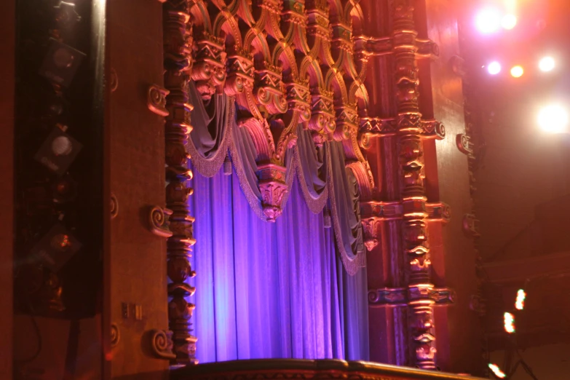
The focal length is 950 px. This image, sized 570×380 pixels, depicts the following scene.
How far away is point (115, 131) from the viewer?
6449 millimetres

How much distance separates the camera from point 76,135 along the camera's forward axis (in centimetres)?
490

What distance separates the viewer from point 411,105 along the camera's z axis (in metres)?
10.3

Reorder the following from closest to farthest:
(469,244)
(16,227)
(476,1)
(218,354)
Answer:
(16,227)
(218,354)
(469,244)
(476,1)

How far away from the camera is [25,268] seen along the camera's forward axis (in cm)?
470

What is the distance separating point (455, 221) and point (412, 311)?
1.32 metres

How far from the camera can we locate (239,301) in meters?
8.15

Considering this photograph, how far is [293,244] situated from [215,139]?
5.25ft

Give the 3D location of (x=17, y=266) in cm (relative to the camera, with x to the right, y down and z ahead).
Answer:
(-132, 38, 471)

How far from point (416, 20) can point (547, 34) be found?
4.01 metres

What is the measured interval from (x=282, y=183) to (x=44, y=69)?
400 cm

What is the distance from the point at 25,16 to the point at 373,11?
628 centimetres

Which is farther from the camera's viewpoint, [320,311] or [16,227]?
[320,311]

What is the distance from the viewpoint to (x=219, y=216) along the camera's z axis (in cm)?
812

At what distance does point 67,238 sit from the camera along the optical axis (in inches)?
185

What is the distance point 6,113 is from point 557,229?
30.7 feet

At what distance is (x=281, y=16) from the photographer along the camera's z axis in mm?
9211

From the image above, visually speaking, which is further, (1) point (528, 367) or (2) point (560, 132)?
(2) point (560, 132)

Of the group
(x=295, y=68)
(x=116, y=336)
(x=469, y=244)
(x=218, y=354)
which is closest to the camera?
(x=116, y=336)

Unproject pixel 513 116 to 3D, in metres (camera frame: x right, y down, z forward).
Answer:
(3.35, -1.08, 13.95)

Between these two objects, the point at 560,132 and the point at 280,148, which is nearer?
the point at 280,148

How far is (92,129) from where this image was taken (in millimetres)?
4887

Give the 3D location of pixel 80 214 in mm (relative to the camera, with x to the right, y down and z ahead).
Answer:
(-1030, 123, 4789)
